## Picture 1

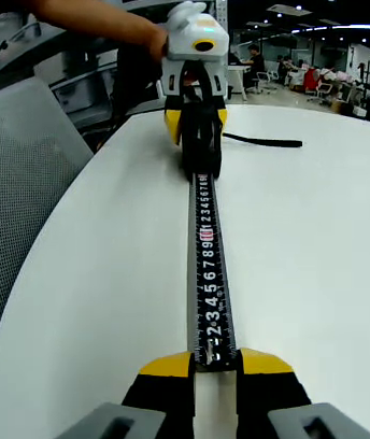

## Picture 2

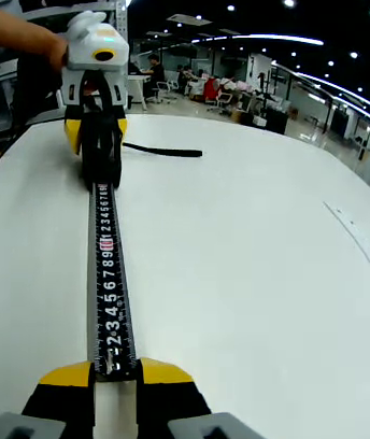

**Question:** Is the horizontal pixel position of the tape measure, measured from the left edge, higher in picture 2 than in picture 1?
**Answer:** no

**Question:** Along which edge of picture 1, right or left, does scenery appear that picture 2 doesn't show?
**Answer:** left

